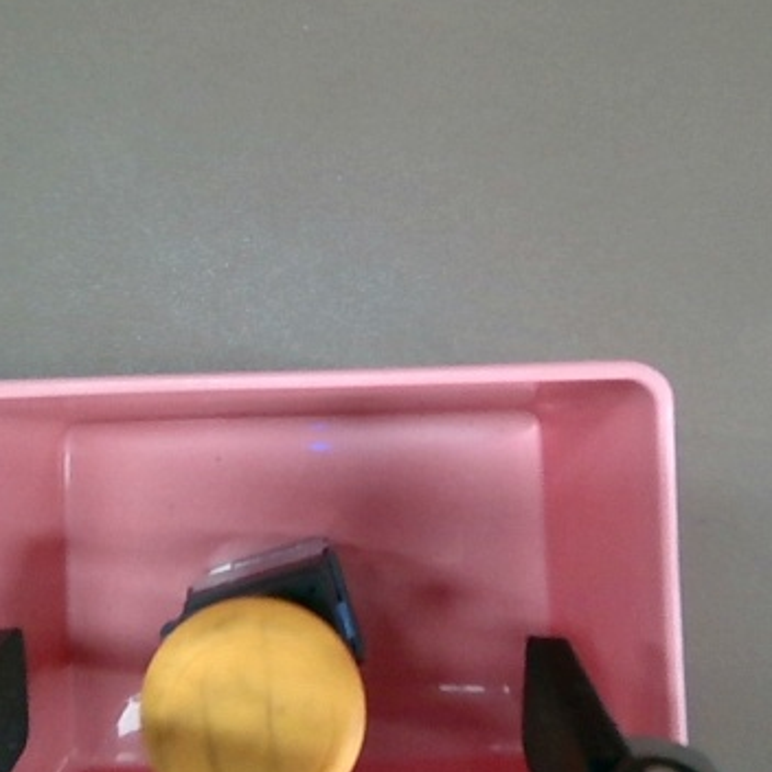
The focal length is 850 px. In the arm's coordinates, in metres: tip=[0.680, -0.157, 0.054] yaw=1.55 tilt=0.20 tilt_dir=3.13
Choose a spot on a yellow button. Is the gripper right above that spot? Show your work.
Yellow button: at (255, 709)
Going straight down, the gripper lands at: (282, 656)
Gap right in the picture ≈ -0.003 m
Gap up in the picture ≈ -0.002 m
Picture right, in the arm's axes = (cos(yaw), sin(yaw)) = (cos(1.55), sin(1.55)) = (0.021, 1.000)
Picture up, in the arm's axes = (-sin(yaw), cos(yaw)) = (-1.000, 0.021)
Move = gap right × picture right + gap up × picture up = -0.003 × (0.021, 1.000) + (-0.002) × (-1.000, 0.021) = (0.002, -0.003) m
New position = tip + move = (0.680, -0.157) + (0.002, -0.003) = (0.682, -0.160) m
Length of the move = √(0.002² + (-0.003)²) = 0.004 m
Lined up (within 0.02 m)? 0.004 < 0.02, so yes
